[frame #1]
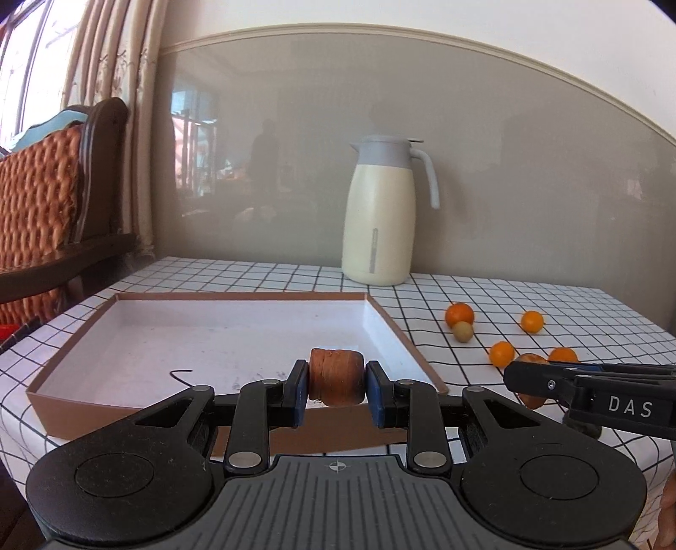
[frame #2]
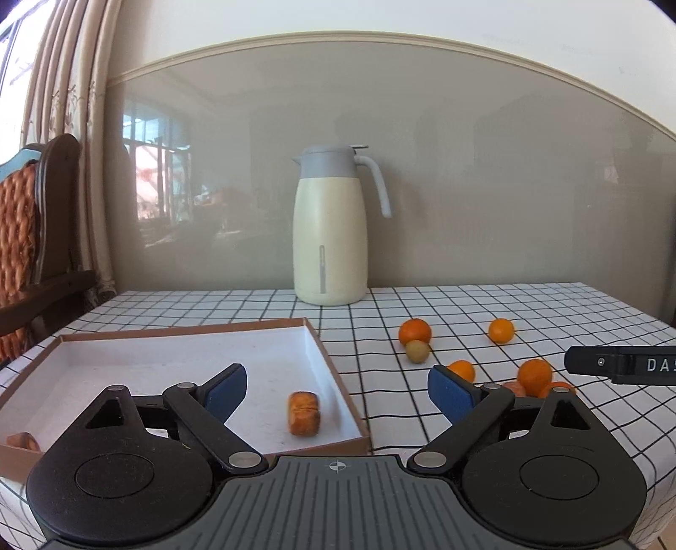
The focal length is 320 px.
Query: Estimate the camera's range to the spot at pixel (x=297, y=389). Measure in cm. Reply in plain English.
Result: 30.0 centimeters, roughly.
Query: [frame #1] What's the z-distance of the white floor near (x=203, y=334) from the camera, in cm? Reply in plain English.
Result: Its depth is about 35.3 centimeters.
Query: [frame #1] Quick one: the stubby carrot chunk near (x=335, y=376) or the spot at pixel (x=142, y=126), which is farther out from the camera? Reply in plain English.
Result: The spot at pixel (x=142, y=126) is farther.
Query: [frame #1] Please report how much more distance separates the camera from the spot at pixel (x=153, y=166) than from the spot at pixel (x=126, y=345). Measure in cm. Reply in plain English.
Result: 34.2 centimeters farther.
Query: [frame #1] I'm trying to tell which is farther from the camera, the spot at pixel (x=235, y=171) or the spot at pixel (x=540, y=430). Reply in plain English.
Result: That would be the spot at pixel (x=235, y=171).
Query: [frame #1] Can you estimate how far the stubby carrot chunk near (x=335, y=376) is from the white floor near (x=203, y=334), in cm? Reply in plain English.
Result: They're about 27.5 centimeters apart.
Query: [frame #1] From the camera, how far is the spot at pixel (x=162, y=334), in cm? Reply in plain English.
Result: The spot at pixel (x=162, y=334) sits about 33.7 centimeters away.
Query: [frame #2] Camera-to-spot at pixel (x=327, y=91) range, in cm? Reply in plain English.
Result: Depth: 55.9 centimeters.
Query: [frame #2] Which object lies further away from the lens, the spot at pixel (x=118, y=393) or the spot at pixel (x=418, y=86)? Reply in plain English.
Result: The spot at pixel (x=418, y=86), by depth.
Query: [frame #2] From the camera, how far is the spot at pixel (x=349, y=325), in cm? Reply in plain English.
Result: 46.1 centimeters from the camera.
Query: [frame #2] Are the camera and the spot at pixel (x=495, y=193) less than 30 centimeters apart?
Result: No
